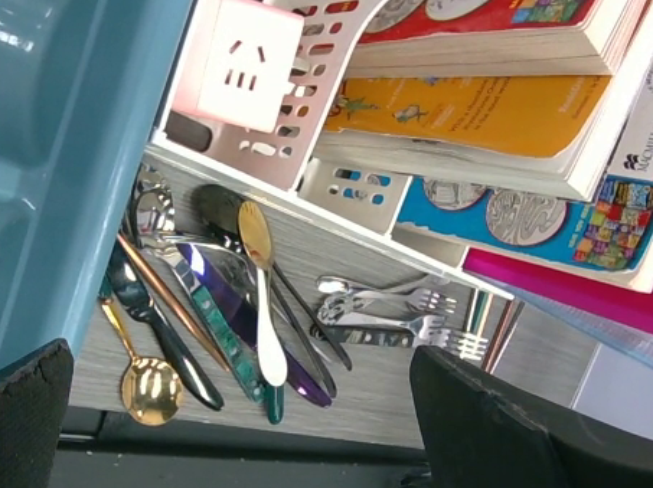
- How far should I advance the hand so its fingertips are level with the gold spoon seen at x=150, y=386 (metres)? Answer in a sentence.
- Measured along the approach axis, the fingertips are short of the gold spoon seen at x=150, y=386 by 0.104 metres.
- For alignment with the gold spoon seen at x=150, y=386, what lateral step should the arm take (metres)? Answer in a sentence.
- Measured left/right from the fingertips, the gold spoon seen at x=150, y=386 sits 0.067 metres left.
